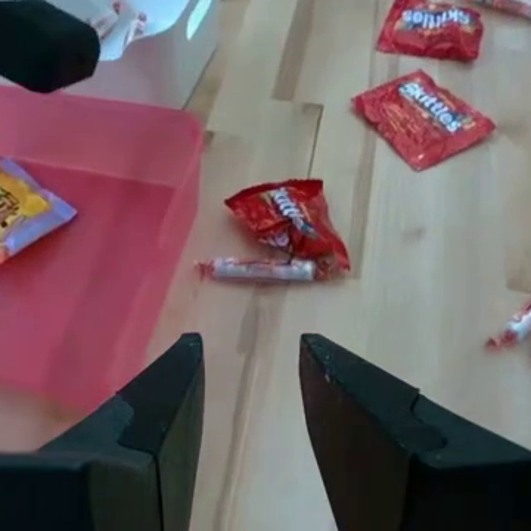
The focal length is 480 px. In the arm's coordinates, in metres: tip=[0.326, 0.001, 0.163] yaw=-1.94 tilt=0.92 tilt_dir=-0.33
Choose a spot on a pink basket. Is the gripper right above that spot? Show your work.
Pink basket: pixel (39, 323)
Spot straight below the gripper: (248, 478)
Offset right in the image ≈ -0.129 m
Offset up in the image ≈ 0.094 m
Image right, in the arm's axes = (cos(yaw), sin(yaw)) = (cos(-1.94), sin(-1.94)) = (-0.361, -0.933)
Image up, in the arm's axes = (-sin(yaw), cos(yaw)) = (0.933, -0.361)
Move = offset right · image right + offset up · image up = -0.129 · (-0.361, -0.933) + 0.094 · (0.933, -0.361) = (0.134, 0.086) m
New position = tip + move = (0.326, 0.001) + (0.134, 0.086) = (0.460, 0.087) m
Length of the move = √(0.134² + 0.086²) = 0.159 m
Lined up (within 0.02 m)? 0.159 ≥ 0.02, so no
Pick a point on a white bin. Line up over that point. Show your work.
White bin: pixel (148, 73)
Spot straight below the gripper: (248, 478)
Offset right in the image ≈ -0.060 m
Offset up in the image ≈ 0.262 m
Image right, in the arm's axes = (cos(yaw), sin(yaw)) = (cos(-1.94), sin(-1.94)) = (-0.361, -0.933)
Image up, in the arm's axes = (-sin(yaw), cos(yaw)) = (0.933, -0.361)
Move = offset right · image right + offset up · image up = -0.060 · (-0.361, -0.933) + 0.262 · (0.933, -0.361) = (0.266, -0.039) m
New position = tip + move = (0.326, 0.001) + (0.266, -0.039) = (0.592, -0.038) m
Length of the move = √(0.266² + (-0.039)²) = 0.269 m
Already lined up (within 0.02 m)? 0.269 ≥ 0.02, so no
